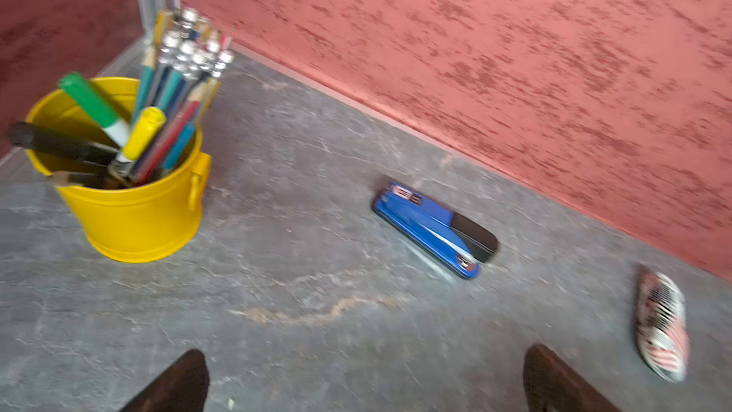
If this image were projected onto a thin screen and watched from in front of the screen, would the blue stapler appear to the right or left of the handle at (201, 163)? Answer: right
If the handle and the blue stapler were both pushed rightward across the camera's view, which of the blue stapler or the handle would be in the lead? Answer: the blue stapler
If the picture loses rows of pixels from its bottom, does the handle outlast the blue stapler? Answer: yes
